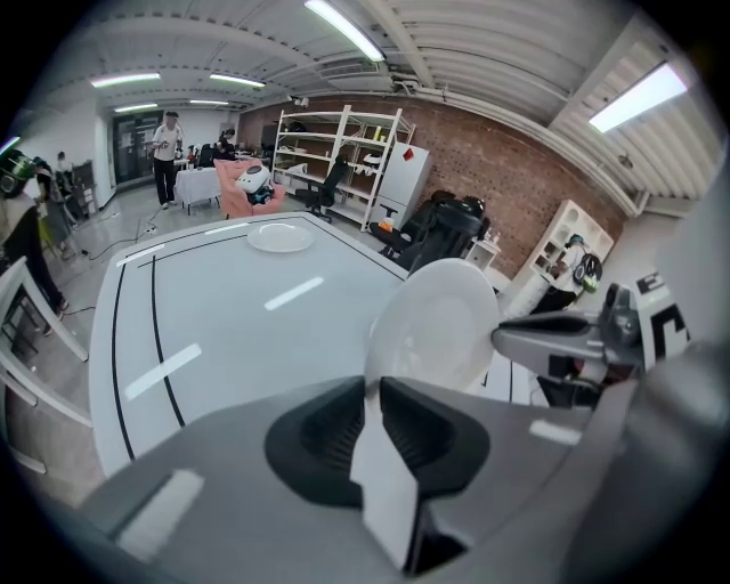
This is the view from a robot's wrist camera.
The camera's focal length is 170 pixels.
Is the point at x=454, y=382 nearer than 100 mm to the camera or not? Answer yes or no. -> no
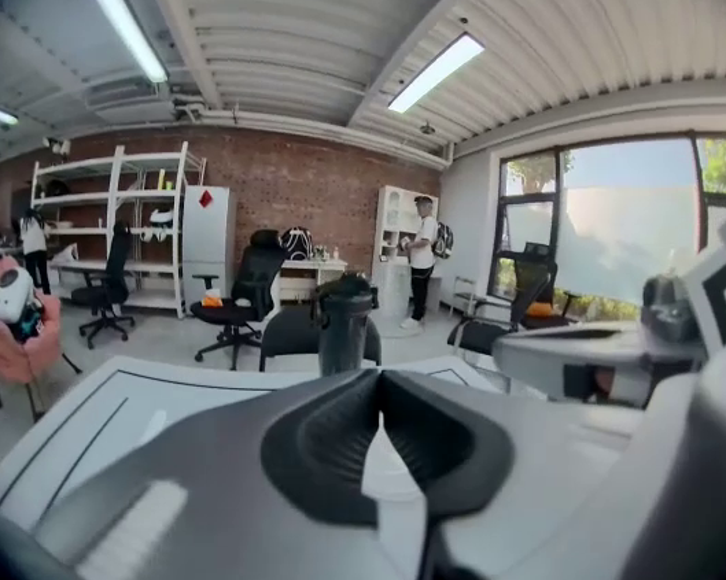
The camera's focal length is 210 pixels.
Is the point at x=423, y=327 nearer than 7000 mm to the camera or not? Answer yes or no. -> yes
